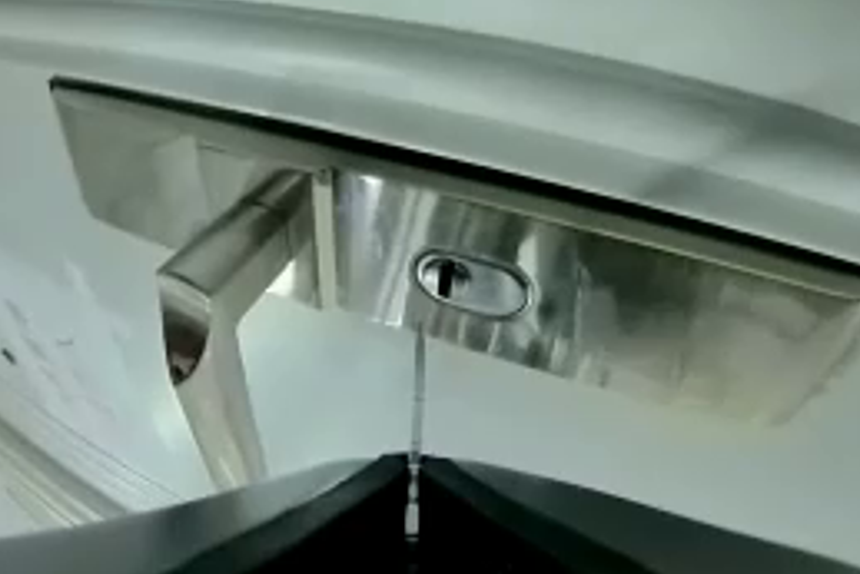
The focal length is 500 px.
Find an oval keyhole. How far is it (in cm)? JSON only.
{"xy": [489, 287], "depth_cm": 15.6}
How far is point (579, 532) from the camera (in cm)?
6.9
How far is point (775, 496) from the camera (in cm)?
17.5
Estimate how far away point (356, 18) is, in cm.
9.6
